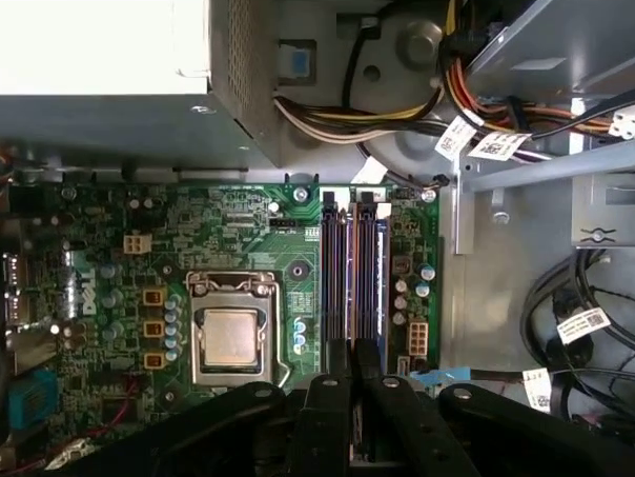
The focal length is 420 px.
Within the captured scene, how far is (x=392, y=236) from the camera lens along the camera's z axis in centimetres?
23.6

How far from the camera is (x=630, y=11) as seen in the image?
128mm

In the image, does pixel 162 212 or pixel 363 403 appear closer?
pixel 363 403

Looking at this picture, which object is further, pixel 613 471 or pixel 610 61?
pixel 610 61

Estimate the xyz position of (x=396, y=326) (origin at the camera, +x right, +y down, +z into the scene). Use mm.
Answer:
(44, 49, 230)

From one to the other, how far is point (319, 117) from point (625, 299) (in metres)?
0.217

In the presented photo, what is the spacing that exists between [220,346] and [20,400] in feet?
0.348

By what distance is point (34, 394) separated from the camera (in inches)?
8.98

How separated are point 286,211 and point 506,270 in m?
0.140

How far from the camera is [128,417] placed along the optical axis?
0.244m

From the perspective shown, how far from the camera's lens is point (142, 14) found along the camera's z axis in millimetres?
92

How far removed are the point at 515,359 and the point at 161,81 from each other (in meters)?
0.254

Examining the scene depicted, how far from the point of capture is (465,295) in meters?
0.255

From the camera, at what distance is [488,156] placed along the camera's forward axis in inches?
5.21

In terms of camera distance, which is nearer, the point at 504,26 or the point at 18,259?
the point at 504,26

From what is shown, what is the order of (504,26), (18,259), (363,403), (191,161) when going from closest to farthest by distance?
1. (363,403)
2. (504,26)
3. (191,161)
4. (18,259)

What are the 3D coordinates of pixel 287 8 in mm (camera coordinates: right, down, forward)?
(-17, -132, 239)

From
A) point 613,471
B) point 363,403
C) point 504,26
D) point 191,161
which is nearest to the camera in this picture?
point 613,471

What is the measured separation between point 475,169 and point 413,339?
104 mm

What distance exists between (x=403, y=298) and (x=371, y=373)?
102 millimetres

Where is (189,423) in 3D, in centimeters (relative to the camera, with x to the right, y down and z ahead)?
(-2.9, 4.2, 9.4)

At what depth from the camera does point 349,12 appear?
23.9 centimetres

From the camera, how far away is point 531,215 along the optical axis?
0.827ft
